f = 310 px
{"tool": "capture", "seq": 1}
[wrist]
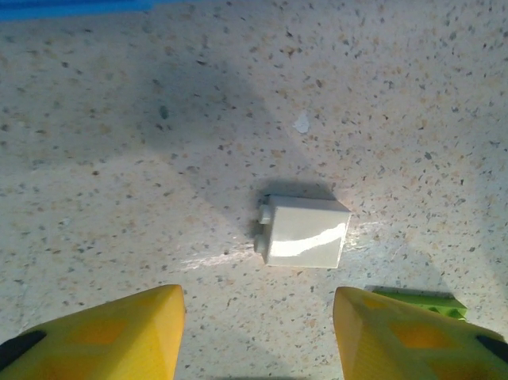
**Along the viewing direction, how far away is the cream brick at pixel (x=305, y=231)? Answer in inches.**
5.8 inches

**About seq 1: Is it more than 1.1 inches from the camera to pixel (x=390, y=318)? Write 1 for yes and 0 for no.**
1

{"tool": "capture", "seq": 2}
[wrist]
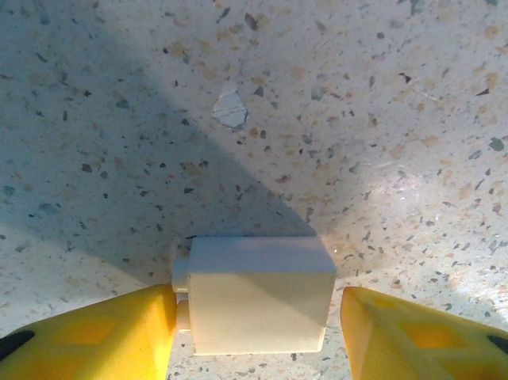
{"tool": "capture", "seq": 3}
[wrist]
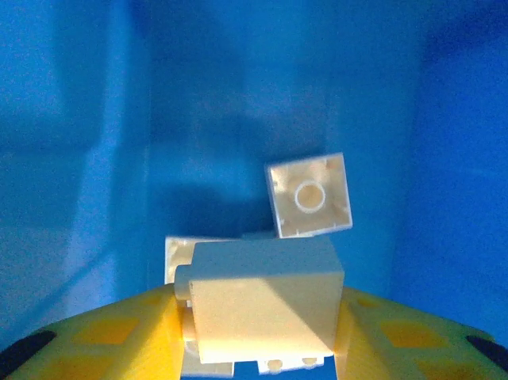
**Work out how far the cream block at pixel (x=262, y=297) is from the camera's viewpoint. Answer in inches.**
3.2 inches

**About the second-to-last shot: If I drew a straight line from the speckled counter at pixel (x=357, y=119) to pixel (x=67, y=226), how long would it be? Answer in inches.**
3.3 inches

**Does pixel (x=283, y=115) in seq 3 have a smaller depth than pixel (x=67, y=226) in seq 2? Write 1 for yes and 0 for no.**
0

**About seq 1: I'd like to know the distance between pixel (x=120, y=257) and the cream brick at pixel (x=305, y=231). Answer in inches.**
3.6 inches

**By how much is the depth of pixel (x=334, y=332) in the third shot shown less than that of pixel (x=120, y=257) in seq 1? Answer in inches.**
2.7 inches

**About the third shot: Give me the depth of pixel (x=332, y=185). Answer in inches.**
5.1 inches

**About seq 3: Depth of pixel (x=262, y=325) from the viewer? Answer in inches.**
3.4 inches

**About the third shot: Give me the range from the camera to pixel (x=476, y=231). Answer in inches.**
4.4 inches

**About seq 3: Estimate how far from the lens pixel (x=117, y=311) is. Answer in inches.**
2.9 inches

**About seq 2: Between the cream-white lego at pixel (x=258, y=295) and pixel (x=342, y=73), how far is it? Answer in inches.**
2.4 inches

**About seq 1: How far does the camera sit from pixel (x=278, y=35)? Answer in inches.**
5.2 inches

